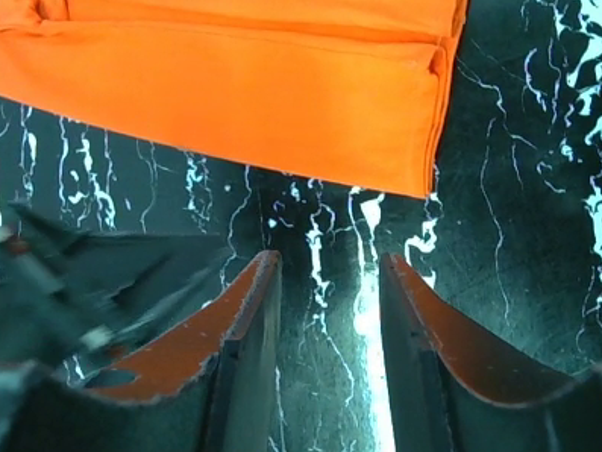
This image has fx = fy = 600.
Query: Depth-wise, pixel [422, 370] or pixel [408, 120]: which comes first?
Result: pixel [422, 370]
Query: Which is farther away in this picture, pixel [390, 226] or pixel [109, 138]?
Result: pixel [109, 138]
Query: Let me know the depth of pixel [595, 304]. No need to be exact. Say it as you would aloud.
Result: thirty-five centimetres
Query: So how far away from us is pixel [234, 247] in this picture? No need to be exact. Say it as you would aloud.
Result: forty-seven centimetres
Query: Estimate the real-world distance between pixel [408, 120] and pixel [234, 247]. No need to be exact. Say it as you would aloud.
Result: seventeen centimetres
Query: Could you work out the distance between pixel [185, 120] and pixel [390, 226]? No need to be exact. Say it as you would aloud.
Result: nineteen centimetres
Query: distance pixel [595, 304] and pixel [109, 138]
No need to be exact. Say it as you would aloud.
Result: forty-one centimetres
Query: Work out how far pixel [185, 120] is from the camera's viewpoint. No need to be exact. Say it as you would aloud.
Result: forty-eight centimetres
